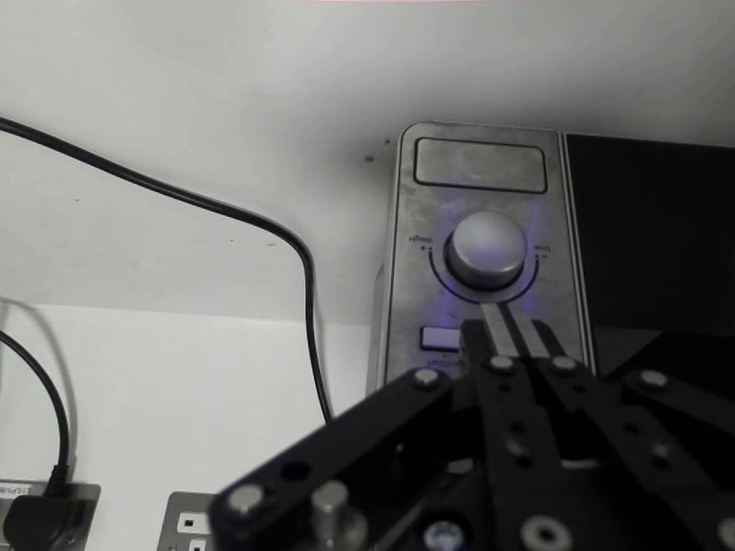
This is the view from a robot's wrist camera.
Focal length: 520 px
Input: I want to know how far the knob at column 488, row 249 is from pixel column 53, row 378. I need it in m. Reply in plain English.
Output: The vector from the knob at column 488, row 249 to pixel column 53, row 378 has a length of 0.466 m.
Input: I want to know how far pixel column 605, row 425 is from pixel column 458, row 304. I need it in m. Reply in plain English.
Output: The vector from pixel column 605, row 425 to pixel column 458, row 304 has a length of 0.107 m.
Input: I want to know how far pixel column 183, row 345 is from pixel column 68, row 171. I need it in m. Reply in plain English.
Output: The vector from pixel column 183, row 345 to pixel column 68, row 171 has a length of 0.228 m.
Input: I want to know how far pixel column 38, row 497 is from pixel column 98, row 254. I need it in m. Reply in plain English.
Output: The vector from pixel column 38, row 497 to pixel column 98, row 254 has a length of 0.205 m.
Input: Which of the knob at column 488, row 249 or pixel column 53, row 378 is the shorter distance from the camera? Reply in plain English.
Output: Looking at the knob at column 488, row 249 and pixel column 53, row 378, what sits nearer the lens is the knob at column 488, row 249.
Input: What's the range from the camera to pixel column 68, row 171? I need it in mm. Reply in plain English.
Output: In this image, the depth of pixel column 68, row 171 is roughly 333 mm.
